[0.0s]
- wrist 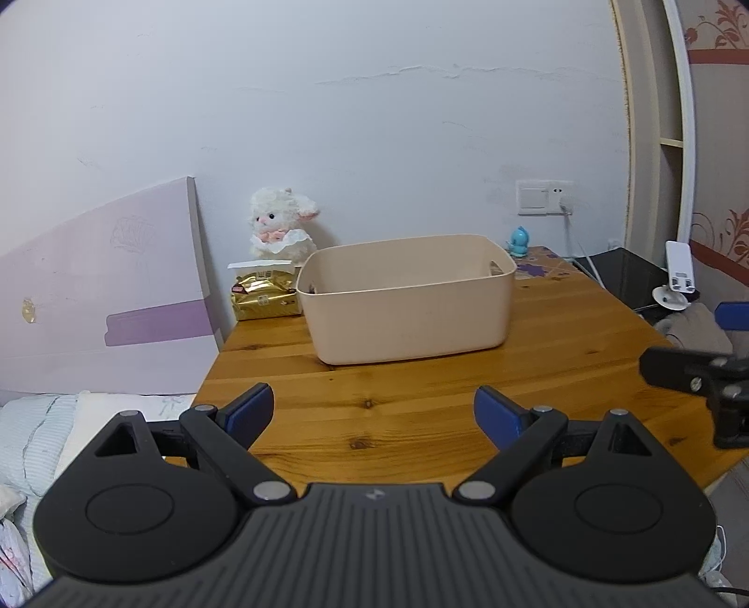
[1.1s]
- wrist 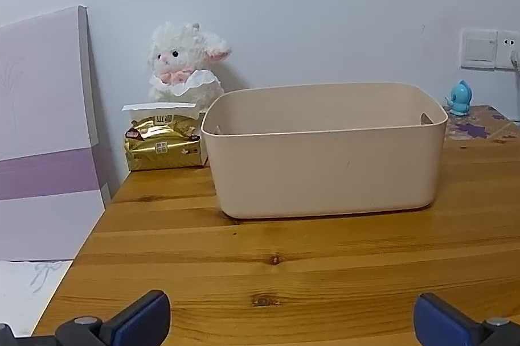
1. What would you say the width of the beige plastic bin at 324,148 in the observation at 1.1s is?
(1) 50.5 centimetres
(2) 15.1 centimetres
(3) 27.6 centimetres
(3) 27.6 centimetres
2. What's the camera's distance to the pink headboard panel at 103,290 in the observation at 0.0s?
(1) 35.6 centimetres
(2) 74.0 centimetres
(2) 74.0 centimetres
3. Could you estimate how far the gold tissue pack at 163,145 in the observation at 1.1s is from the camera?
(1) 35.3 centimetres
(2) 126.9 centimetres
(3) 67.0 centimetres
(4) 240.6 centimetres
(3) 67.0 centimetres
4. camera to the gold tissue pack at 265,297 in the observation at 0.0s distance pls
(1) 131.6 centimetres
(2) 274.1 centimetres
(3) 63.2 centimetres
(3) 63.2 centimetres
